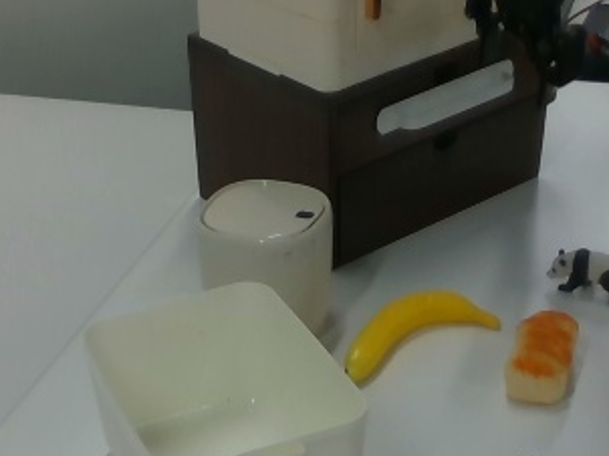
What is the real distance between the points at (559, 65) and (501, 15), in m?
0.082
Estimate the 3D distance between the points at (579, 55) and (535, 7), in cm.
7.0
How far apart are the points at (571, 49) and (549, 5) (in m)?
0.049
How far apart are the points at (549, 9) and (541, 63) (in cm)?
6.2
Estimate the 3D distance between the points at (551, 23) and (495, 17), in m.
0.070
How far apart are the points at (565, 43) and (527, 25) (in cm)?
5.0
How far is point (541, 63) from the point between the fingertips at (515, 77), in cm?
7.0
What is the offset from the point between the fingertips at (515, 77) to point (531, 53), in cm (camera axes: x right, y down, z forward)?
-0.1, -0.6, -7.2
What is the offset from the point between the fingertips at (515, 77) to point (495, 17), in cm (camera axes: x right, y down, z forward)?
-3.3, -4.9, -5.2
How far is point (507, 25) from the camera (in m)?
1.262
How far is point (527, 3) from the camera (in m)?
1.189
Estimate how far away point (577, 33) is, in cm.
119.9
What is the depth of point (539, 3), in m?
1.188
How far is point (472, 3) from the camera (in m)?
1.290
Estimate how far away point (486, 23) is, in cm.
128.8
